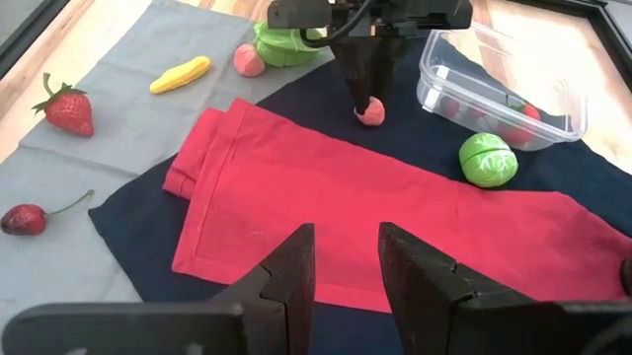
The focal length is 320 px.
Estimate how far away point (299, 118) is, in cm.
30.8
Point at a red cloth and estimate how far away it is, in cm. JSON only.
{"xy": [326, 201], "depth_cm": 26.4}
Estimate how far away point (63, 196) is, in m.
0.233
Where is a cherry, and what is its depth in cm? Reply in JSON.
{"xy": [25, 217], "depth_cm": 20.8}
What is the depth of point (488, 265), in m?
0.255
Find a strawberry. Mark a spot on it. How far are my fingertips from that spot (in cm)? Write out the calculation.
Where the fingertips would meet: pixel (349, 234), depth ≈ 10.9 cm
Strawberry: pixel (65, 106), depth ≈ 24.3 cm
Ahead = object depth - fingertip depth = 24.3 - 10.9 = 13.4 cm
Right of the fingertips ≈ -20.4 cm
Down from the fingertips ≈ -7.4 cm
Straight-line distance = √(ahead² + right² + down²) = √(13.4² + (-20.4)² + (-7.4)²) = 25.5 cm
